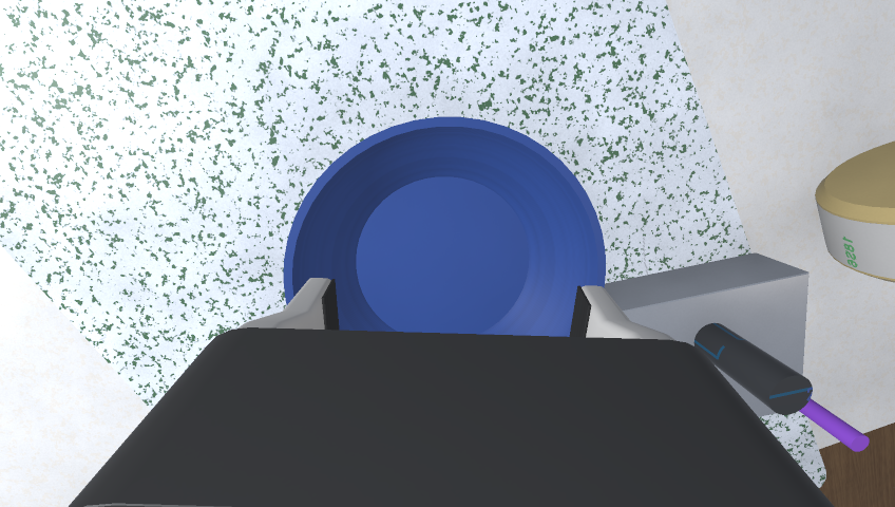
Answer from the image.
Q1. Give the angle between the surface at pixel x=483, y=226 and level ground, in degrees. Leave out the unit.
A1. 0

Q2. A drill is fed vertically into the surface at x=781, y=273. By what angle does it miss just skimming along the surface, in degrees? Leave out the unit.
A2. 2

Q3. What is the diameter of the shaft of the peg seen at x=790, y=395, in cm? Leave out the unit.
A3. 1.6

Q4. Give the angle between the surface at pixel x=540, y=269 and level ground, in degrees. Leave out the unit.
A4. 49

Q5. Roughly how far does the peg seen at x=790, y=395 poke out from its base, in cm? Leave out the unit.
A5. 4.4

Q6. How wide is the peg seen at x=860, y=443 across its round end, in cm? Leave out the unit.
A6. 0.8

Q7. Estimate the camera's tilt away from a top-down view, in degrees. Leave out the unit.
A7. 17

